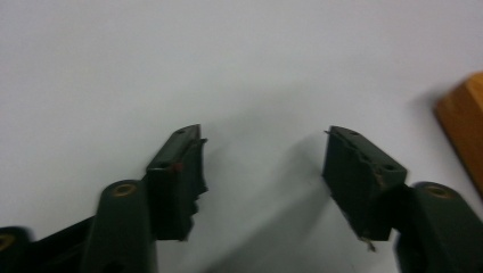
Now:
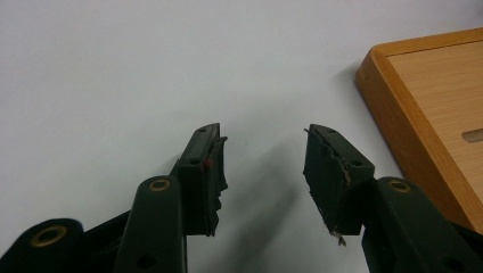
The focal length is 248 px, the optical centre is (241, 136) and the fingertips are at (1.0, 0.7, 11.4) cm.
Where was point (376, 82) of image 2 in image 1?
[471, 118]
